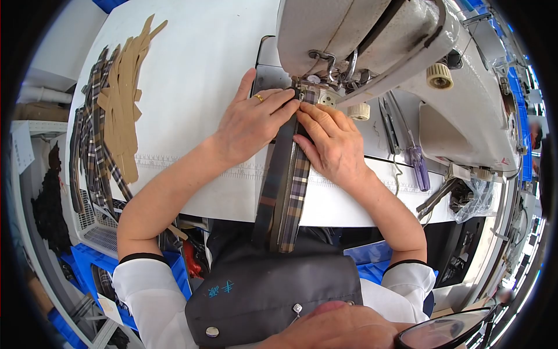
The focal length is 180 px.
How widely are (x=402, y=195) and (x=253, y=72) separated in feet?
1.10

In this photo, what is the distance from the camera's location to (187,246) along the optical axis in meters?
0.81

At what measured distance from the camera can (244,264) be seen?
0.766 ft

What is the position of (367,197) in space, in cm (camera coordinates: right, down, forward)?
(12.8, 2.9, 24.1)

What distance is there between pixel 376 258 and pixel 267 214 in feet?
2.01

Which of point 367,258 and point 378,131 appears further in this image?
point 367,258

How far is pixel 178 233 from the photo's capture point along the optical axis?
50.6 centimetres

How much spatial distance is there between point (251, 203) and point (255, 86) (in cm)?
17.2

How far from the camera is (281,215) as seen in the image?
0.869 ft

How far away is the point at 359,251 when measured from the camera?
608 mm

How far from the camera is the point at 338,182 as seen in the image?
9.52 inches

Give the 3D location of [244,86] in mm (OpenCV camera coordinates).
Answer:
(-43, -106, 184)

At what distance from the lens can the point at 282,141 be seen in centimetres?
23.0

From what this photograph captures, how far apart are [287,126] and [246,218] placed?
0.478 feet

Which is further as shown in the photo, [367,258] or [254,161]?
[367,258]

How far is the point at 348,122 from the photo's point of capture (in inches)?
8.89

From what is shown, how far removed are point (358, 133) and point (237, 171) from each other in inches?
7.08

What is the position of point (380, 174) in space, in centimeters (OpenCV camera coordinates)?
(17.6, -0.7, 28.3)

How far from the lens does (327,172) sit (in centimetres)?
23.5

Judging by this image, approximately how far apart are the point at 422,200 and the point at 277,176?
32.9 cm
